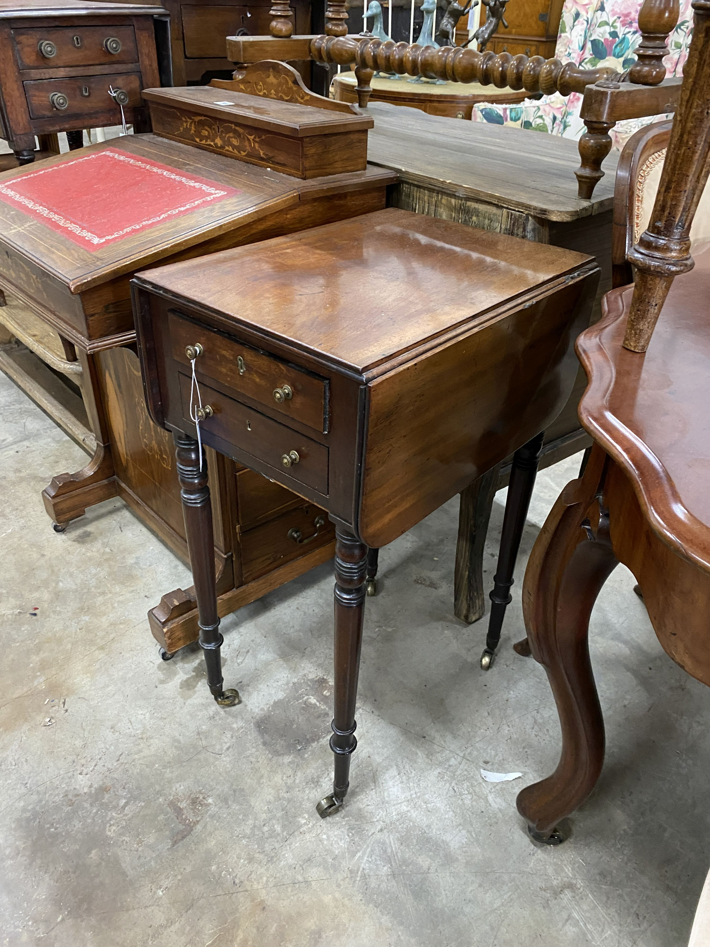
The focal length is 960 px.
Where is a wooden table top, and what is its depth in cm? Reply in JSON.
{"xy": [369, 283], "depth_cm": 159.2}
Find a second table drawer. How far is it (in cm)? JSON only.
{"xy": [261, 437], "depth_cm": 155.1}
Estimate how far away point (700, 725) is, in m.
2.083
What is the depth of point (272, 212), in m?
1.795
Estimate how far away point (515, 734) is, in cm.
204.2
